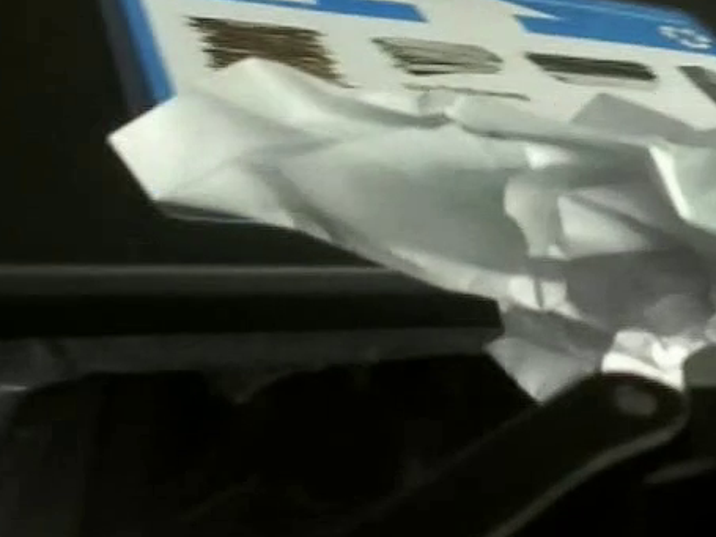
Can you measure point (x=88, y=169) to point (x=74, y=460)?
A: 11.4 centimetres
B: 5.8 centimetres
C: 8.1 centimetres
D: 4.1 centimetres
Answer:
C: 8.1 centimetres
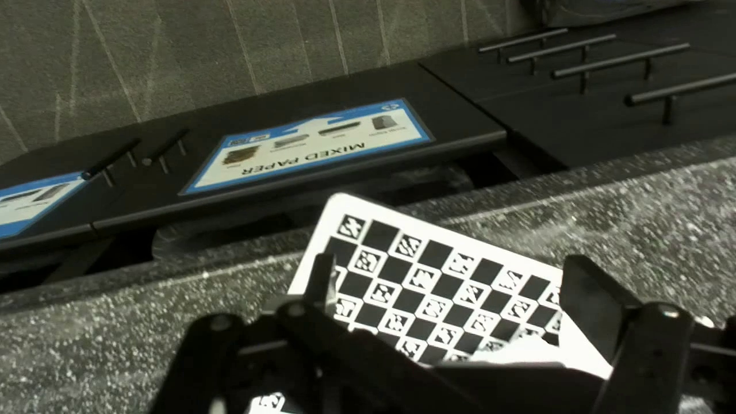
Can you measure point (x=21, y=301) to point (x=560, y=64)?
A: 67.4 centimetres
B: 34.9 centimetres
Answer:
A: 67.4 centimetres
